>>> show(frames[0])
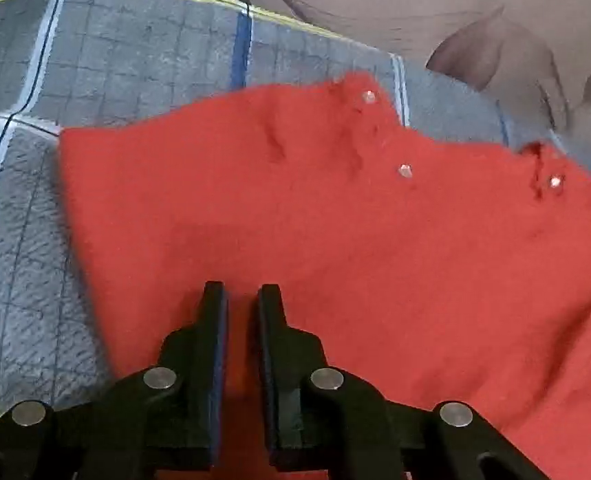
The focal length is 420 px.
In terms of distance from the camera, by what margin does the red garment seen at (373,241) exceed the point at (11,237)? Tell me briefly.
It's 52 millimeters farther away.
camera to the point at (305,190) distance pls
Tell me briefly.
Approximately 164 millimeters.
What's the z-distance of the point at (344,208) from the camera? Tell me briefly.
I'd estimate 168 millimeters.
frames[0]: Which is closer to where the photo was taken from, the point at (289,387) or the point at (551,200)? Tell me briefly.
the point at (289,387)
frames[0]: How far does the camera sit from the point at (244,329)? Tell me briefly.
The depth is 119 millimeters.
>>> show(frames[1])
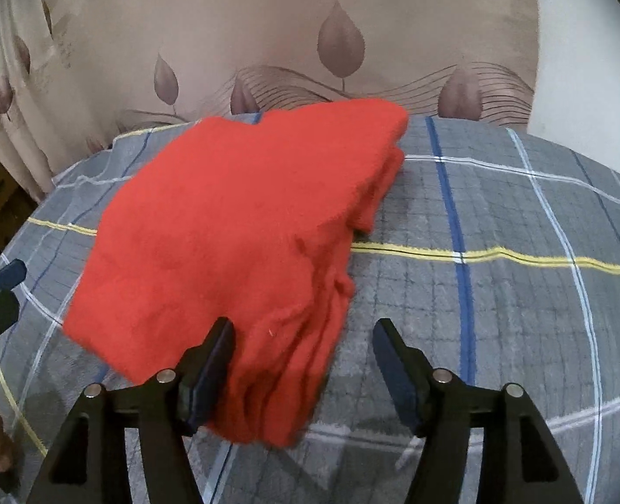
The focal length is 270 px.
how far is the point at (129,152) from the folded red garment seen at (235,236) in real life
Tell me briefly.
Best guess: 383 millimeters.
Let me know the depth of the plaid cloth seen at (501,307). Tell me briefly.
Somewhere near 120 millimeters.
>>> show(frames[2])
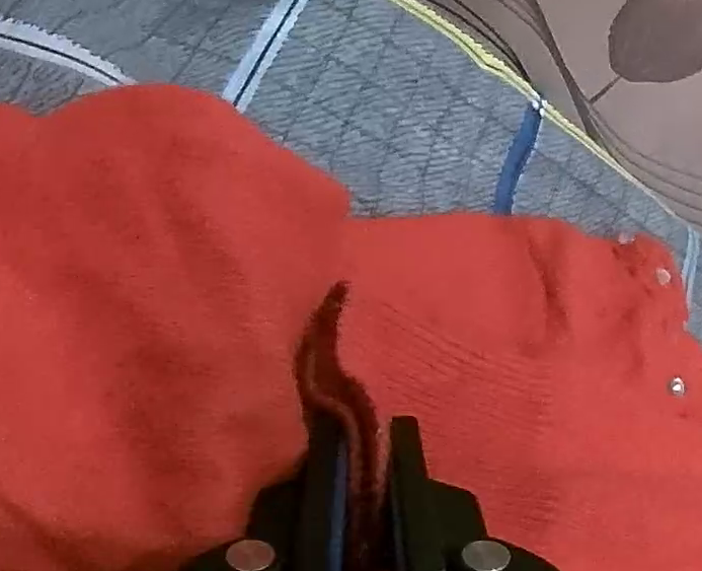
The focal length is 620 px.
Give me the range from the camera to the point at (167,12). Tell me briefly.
I'd estimate 183 millimeters.
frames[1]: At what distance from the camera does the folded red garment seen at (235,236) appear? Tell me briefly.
Roughly 124 millimeters from the viewpoint.
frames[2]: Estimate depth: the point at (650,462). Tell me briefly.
I'd estimate 158 millimeters.
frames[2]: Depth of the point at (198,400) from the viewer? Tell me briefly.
That's 115 millimeters.
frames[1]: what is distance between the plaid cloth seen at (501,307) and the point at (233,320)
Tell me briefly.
My estimate is 140 millimeters.
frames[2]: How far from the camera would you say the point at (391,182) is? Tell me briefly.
It's 192 millimeters away.
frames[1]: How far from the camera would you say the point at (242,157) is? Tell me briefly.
Roughly 164 millimeters.
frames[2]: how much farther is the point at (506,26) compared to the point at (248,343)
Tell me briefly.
Looks like 113 millimeters.
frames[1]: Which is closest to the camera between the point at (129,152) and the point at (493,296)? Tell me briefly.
The point at (493,296) is nearer the lens.
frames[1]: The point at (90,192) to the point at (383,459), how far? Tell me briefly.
I get 471 millimeters.
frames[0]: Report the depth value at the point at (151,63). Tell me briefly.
Around 177 millimeters.
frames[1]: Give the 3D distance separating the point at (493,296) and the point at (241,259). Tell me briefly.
Looks like 138 millimeters.
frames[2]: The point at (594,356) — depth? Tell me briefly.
Roughly 175 millimeters from the viewpoint.
